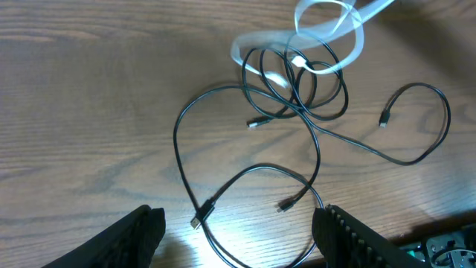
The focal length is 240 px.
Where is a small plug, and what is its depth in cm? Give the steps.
Position in the image: (205, 211)
Opposite edges: (192, 226), (213, 201)
Size in pixels = √((213 - 192)² + (226 - 201)²) = 33 px
Physical size ≈ 4.5 cm
Depth = focal length · physical size / size in pixels = 240 · 4.5 / 33 = 32.7 cm
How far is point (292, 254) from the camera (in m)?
0.36
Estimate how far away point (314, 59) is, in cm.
42.0
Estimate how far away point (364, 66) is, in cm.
43.6
